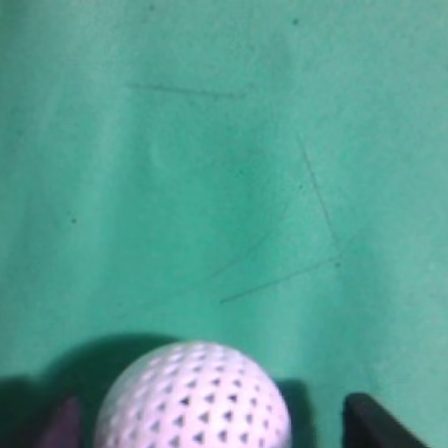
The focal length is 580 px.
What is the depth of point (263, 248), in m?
0.138
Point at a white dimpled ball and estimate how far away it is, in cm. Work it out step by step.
Position in the image: (193, 435)
Edges: (96, 445), (290, 445)
Span in pixels = 290 - 96 = 194 px
Actual span ≈ 3.9 cm
Depth = focal length · actual span / span in pixels = 580 · 3.9 / 194 = 11.7 cm
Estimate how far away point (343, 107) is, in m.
0.134
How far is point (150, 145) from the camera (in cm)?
13.8
